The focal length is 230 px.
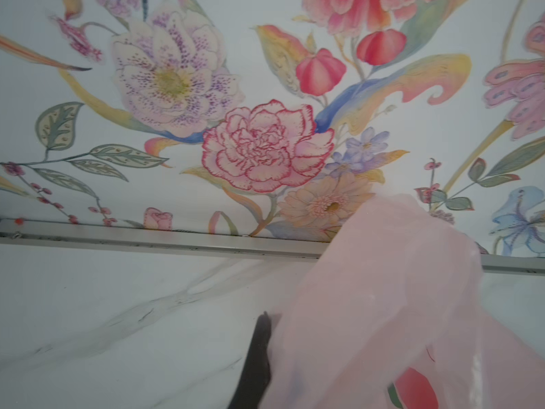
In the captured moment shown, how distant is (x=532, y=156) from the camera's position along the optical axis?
0.923 feet

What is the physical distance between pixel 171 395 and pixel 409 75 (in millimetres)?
399

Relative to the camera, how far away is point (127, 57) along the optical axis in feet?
0.631

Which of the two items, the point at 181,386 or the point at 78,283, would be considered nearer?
the point at 181,386

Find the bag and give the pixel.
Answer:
(389, 301)

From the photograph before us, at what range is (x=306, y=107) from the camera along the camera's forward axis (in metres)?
0.230

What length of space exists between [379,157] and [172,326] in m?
0.332

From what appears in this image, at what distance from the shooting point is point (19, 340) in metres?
0.275

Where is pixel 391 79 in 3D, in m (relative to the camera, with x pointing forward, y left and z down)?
(0.210, -0.110, -0.109)

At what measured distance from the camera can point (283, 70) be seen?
20.2cm

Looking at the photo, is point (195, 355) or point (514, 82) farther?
point (195, 355)

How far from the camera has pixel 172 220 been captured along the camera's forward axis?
37.6 centimetres

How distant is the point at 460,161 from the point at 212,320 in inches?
14.67

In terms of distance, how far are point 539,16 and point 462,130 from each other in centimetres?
9.8

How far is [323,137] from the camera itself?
25.9 centimetres

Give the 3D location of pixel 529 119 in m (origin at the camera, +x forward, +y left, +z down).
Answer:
(0.242, -0.272, -0.084)

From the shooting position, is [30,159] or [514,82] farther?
[30,159]

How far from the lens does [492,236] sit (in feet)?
1.358
